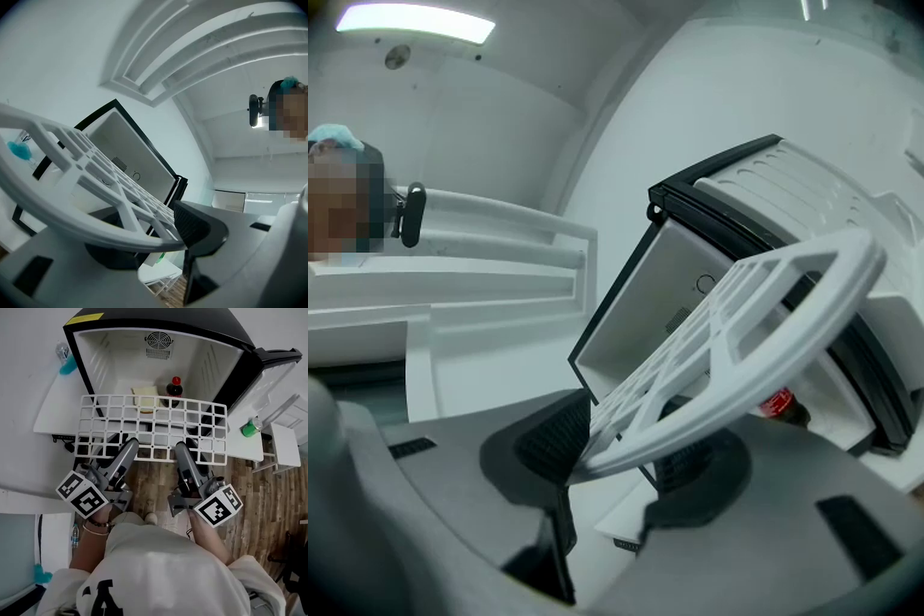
Between the fridge seen at (x=759, y=206) and pixel (x=564, y=320), the more distant from the lens is pixel (x=564, y=320).
The estimated distance from pixel (x=575, y=252) to the fridge seen at (x=759, y=206) is 116.5 cm.
In this photo, of pixel (x=497, y=338) and pixel (x=703, y=228), the one closer to the camera is pixel (x=703, y=228).
Pixel (x=702, y=283) and pixel (x=575, y=252) differ in depth, and the closer of them is pixel (x=702, y=283).
In this image, the depth of pixel (x=594, y=234) is roughly 113.8 cm.
